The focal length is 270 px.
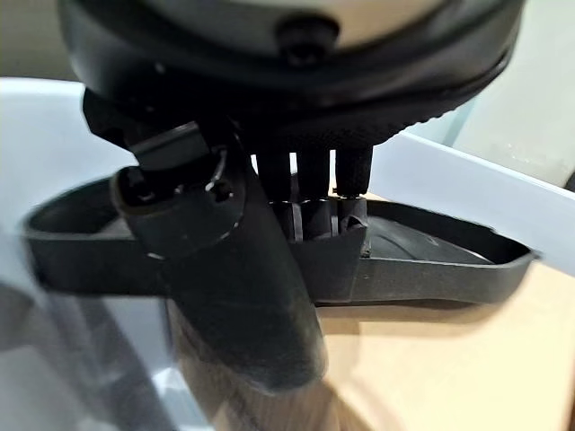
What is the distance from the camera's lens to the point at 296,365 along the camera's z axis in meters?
0.081

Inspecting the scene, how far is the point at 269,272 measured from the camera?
66 mm

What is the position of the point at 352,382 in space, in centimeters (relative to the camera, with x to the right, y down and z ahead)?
(2.5, 6.1, 10.3)

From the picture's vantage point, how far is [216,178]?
0.056m

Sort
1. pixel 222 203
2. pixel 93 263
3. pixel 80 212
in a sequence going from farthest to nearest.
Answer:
pixel 80 212, pixel 93 263, pixel 222 203

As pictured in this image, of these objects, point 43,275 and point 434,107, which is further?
point 43,275

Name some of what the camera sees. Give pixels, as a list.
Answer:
- plastic box (467, 193)
- tan cardboard sheet (450, 368)

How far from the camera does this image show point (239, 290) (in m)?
0.065

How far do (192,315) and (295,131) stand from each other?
0.052m

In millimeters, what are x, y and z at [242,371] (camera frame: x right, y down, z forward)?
(-13, 43, 78)

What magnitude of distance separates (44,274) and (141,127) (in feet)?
0.320

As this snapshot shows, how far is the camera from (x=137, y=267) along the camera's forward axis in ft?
0.353

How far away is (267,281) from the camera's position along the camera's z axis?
0.217 ft

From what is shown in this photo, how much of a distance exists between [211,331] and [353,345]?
0.069m

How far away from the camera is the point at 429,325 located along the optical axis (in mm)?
130

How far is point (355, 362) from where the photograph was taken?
0.108m

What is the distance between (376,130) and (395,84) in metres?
0.016

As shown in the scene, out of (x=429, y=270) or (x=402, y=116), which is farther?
(x=429, y=270)
